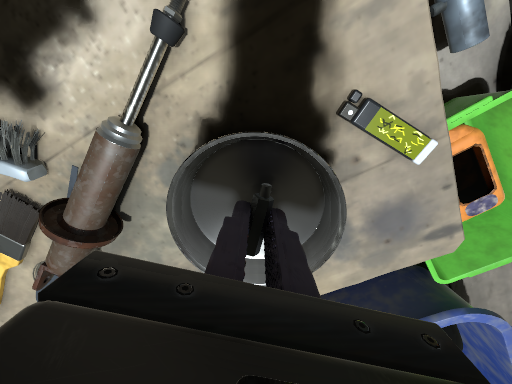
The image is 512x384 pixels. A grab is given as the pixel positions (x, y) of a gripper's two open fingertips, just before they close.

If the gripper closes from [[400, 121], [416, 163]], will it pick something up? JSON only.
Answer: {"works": false, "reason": "finger_hits_object"}

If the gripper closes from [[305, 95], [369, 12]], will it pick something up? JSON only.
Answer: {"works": false, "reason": "misses"}

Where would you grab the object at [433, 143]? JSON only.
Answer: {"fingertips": [[366, 150], [404, 101]]}

